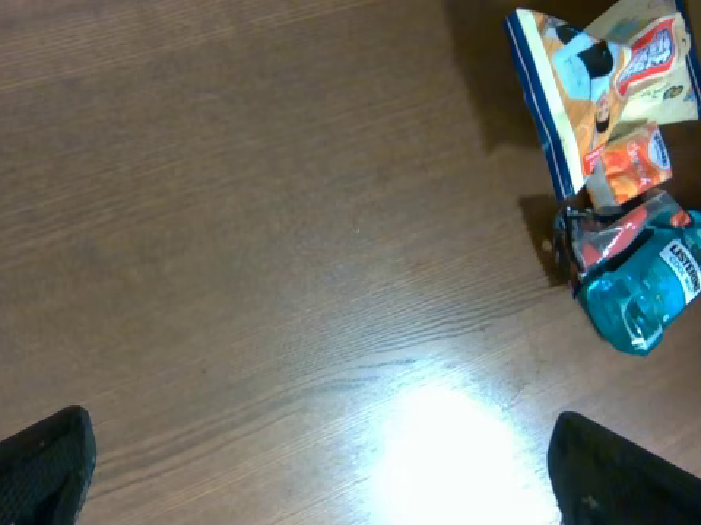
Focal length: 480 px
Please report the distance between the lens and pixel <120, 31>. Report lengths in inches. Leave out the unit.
12.0

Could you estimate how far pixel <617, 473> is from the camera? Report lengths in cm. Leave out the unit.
7.7

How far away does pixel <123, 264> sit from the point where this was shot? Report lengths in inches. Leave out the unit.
12.2

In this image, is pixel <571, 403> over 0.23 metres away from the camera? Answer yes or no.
yes

